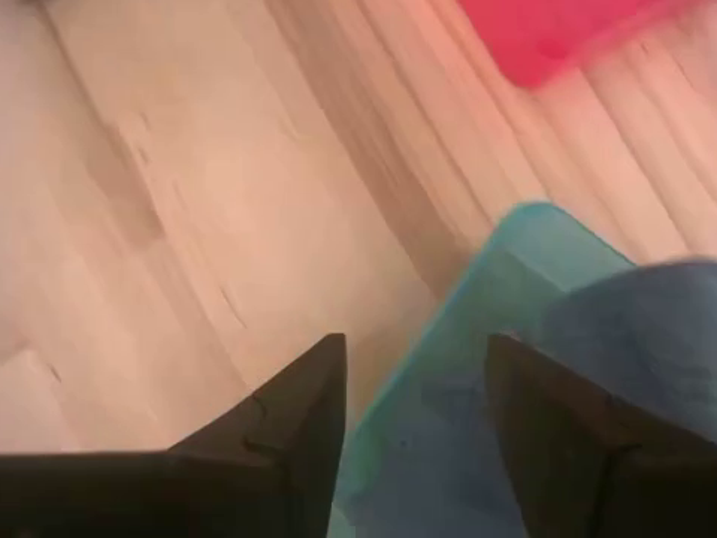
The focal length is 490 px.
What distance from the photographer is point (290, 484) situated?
0.199 ft

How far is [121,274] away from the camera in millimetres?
274

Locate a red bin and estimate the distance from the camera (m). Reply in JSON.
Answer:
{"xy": [575, 30], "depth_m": 0.281}

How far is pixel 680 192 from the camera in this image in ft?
0.890

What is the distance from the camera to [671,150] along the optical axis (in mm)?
274

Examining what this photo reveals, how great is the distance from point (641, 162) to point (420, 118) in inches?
5.15

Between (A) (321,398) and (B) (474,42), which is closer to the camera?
(A) (321,398)

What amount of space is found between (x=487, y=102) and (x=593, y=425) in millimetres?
250

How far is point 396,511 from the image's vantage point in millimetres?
197

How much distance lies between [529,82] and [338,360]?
0.821ft

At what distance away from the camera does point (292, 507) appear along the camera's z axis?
62mm

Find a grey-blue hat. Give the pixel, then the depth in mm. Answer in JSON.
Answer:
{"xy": [671, 336], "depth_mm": 161}

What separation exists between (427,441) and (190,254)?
0.538ft

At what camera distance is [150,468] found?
3.5cm

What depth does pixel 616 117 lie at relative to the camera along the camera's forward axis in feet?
0.909

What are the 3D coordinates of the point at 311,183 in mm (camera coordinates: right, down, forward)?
(-26, -49, 277)

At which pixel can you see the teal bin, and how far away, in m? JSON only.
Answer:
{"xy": [451, 347], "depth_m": 0.204}

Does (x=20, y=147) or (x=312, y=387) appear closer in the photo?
(x=312, y=387)

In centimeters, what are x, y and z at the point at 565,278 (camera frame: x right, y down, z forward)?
(8.9, 0.4, 20.5)

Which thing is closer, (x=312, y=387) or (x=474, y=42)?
(x=312, y=387)
